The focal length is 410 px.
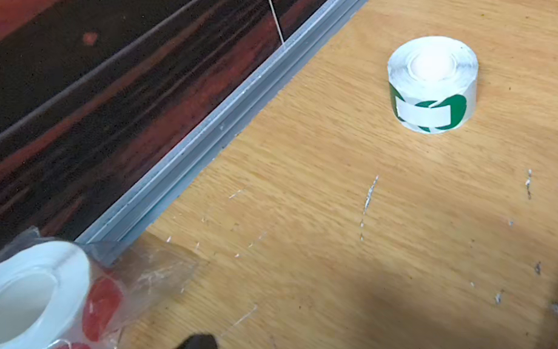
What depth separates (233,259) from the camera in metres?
0.224

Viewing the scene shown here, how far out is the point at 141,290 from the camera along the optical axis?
225 millimetres

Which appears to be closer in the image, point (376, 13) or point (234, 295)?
point (234, 295)

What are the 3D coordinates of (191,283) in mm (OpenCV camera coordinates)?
(-37, 47, 224)

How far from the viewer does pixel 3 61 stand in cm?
25.8

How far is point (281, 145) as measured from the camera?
260mm

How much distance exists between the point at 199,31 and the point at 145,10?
0.042 meters

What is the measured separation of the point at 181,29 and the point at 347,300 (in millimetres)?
219

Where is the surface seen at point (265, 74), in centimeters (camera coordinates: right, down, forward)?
(-0.9, -8.3, 38.0)

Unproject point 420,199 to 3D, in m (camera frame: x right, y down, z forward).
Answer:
(0.074, 0.013, 0.206)

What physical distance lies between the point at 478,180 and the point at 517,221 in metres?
0.029

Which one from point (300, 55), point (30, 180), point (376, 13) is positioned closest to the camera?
point (30, 180)

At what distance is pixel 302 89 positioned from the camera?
28.4cm

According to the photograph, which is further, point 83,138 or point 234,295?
point 83,138

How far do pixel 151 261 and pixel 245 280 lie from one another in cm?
4.9

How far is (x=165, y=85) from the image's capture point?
32.6 cm

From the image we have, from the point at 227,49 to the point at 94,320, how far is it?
0.693 feet

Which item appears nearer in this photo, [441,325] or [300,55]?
[441,325]

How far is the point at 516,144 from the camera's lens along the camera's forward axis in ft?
0.668

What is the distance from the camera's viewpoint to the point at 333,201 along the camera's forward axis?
0.224 metres

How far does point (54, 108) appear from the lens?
284 mm

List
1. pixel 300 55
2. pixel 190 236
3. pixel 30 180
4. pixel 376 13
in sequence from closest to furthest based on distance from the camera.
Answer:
1. pixel 190 236
2. pixel 30 180
3. pixel 376 13
4. pixel 300 55

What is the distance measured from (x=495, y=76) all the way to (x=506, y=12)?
72 mm
